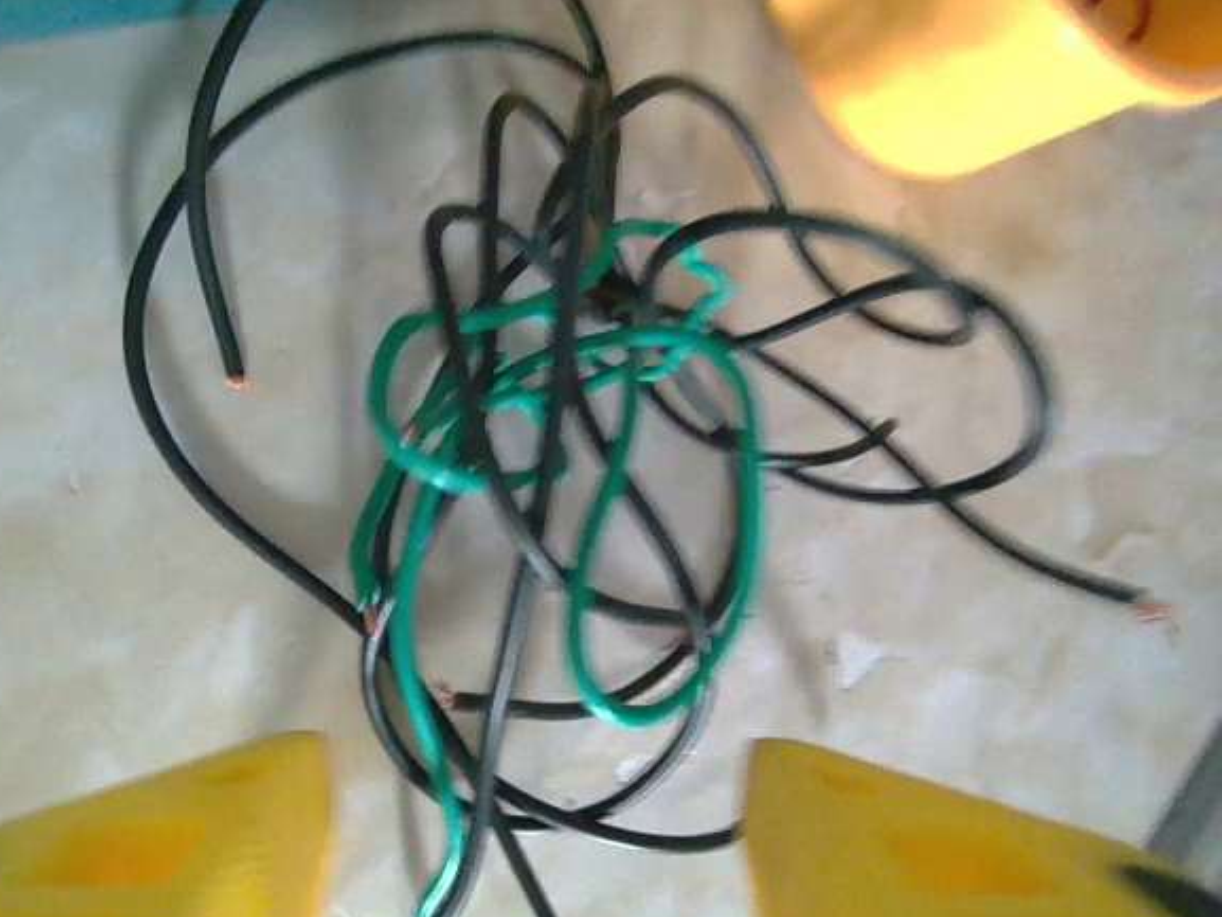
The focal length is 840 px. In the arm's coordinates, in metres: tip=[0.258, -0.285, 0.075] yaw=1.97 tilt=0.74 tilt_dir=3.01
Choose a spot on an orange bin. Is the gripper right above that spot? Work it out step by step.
Orange bin: at (947, 66)
Going straight down, the gripper lands at: (407, 725)
Gap right in the image ≈ 0.100 m
Gap up in the image ≈ 0.131 m
Image right, in the arm's axes = (cos(yaw), sin(yaw)) = (cos(1.97), sin(1.97)) = (-0.389, 0.921)
Image up, in the arm's axes = (-sin(yaw), cos(yaw)) = (-0.921, -0.389)
Move = gap right × image right + gap up × image up = 0.100 × (-0.389, 0.921) + 0.131 × (-0.921, -0.389) = (-0.160, 0.041) m
New position = tip + move = (0.258, -0.285) + (-0.160, 0.041) = (0.098, -0.244) m
Distance to move = √((-0.160)² + 0.041²) = 0.165 m
Lined up (within 0.02 m)? 0.165 ≥ 0.02, so no
